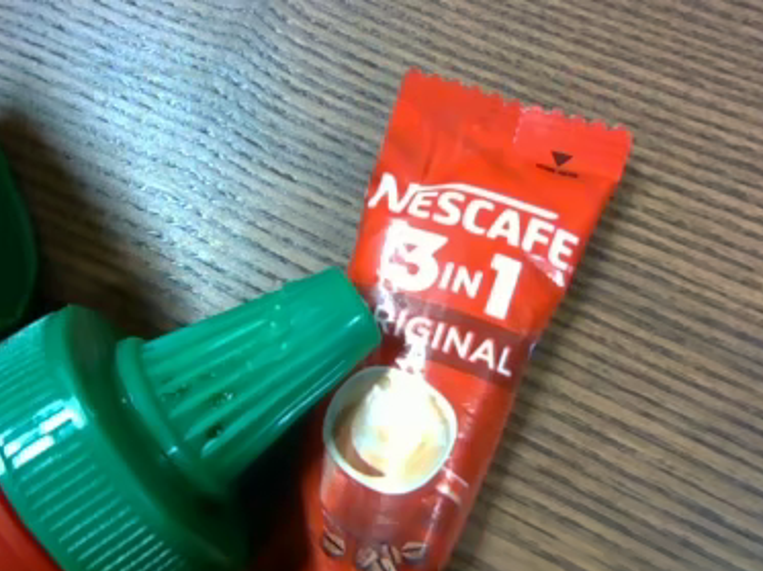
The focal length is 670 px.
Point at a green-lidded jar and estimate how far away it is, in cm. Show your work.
Pixel: (125, 422)
Edge pixels: (18, 515), (372, 319)
Size in pixels = √((372 - 18)² + (515 - 319)²) = 405 px
Physical size ≈ 4.5 cm
Distance = focal length × physical size / size in pixels = 670 × 4.5 / 405 = 7.4 cm
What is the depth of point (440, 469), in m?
0.088
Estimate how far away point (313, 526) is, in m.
0.088
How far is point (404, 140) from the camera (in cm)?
9.4
